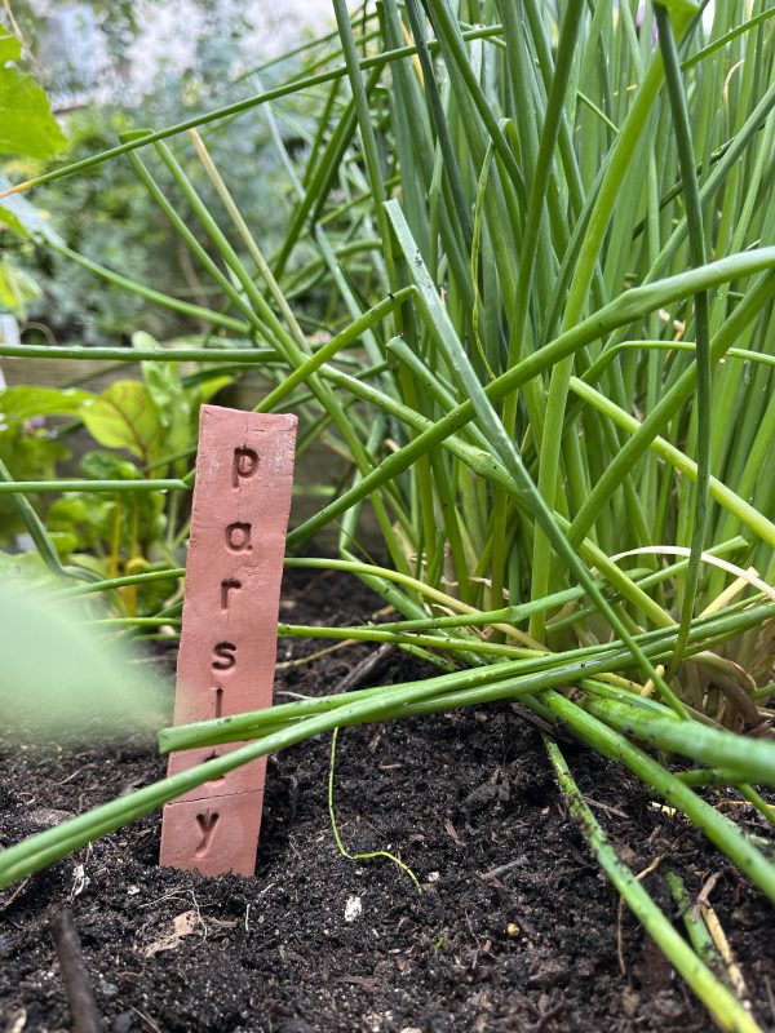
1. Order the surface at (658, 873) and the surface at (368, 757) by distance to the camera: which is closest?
The surface at (658, 873).
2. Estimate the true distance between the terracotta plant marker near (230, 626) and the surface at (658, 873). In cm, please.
Approximately 11.0 cm.
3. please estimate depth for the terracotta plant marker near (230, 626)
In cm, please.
Approximately 26.0 cm.
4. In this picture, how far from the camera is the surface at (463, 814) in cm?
Approximately 26.4 cm.
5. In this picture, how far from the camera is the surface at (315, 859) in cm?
Approximately 26.1 cm.
